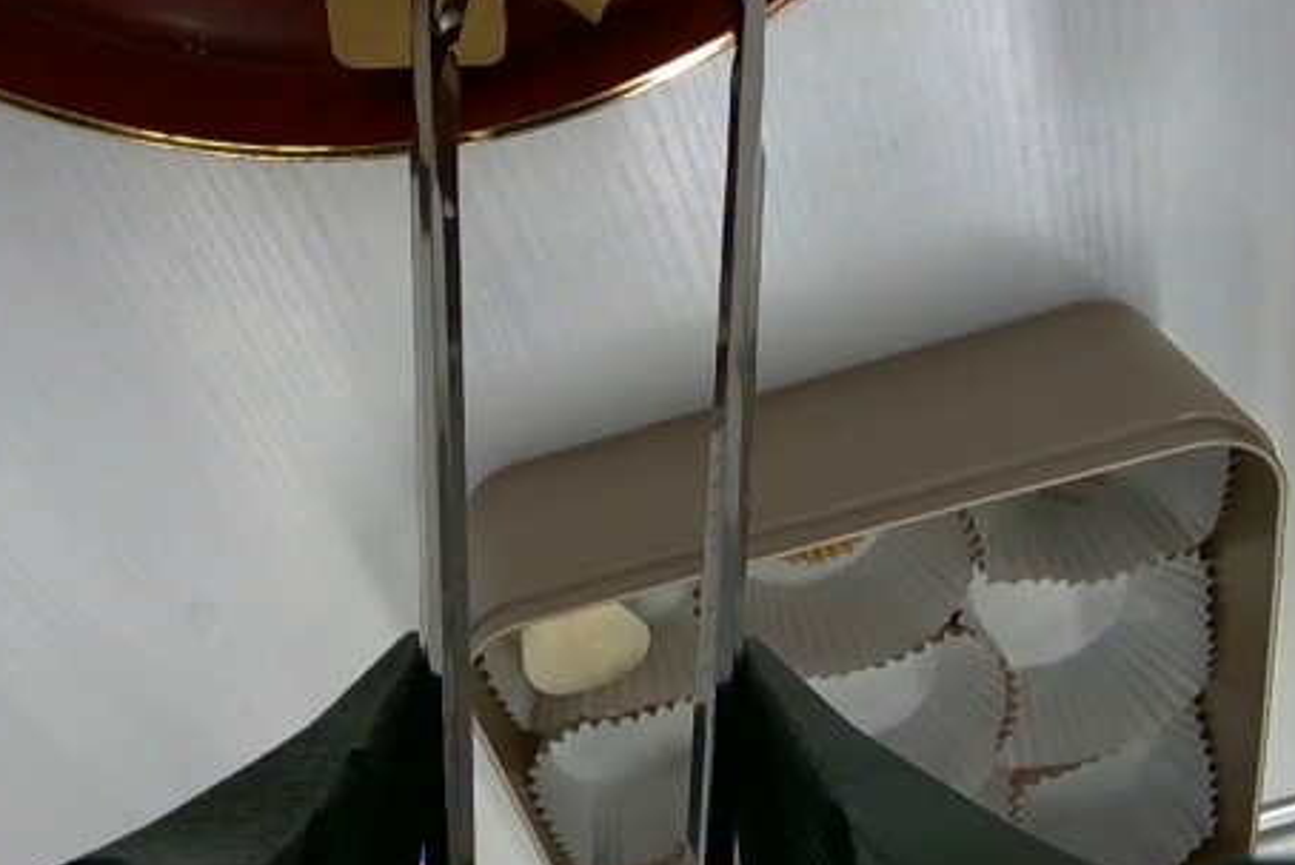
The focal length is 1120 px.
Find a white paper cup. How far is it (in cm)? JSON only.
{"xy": [1130, 518], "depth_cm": 27.9}
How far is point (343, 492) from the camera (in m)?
0.285
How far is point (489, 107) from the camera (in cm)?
21.1
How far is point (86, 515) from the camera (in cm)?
28.4
